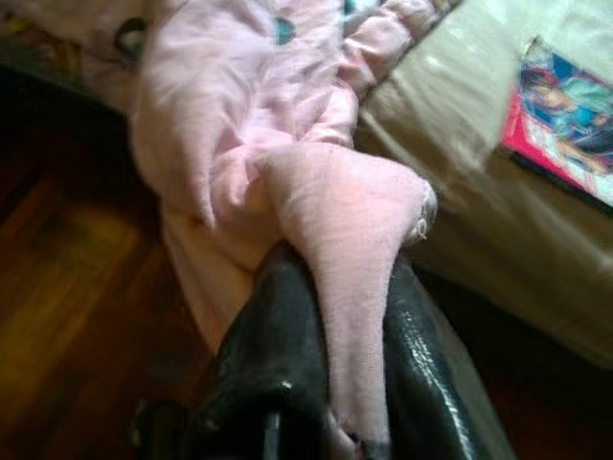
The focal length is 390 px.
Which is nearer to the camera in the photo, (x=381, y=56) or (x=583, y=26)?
(x=381, y=56)

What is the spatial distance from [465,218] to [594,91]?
9.25 inches

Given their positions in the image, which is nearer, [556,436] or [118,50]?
[118,50]

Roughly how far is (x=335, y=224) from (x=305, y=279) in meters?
0.011

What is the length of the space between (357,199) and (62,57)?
463mm

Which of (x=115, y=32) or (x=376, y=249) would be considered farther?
(x=115, y=32)

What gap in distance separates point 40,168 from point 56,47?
20.09 inches

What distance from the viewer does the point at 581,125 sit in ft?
1.462

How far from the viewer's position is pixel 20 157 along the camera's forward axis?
31.63 inches

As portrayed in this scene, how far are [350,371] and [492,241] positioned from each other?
0.454 meters

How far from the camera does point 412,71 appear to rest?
0.399 metres

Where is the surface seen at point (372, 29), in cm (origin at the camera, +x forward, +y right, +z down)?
(39.5, 7.1, -20.5)

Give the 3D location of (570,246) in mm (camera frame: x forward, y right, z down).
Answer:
(432, 306, 25)

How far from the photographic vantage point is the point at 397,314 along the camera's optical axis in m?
0.058

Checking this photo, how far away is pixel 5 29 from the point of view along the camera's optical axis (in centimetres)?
38.7

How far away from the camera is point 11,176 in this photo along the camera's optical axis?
0.779m

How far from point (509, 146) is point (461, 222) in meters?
0.097

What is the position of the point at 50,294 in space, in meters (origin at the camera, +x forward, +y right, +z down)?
(0.654, -0.437, 0.120)

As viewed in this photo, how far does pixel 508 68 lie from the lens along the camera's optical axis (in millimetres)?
439

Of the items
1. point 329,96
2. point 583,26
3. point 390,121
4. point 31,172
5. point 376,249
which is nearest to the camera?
point 376,249

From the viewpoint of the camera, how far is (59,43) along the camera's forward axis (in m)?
0.385

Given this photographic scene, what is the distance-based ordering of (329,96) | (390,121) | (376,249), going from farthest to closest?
(390,121) → (329,96) → (376,249)

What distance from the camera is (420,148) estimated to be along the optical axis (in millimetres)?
405
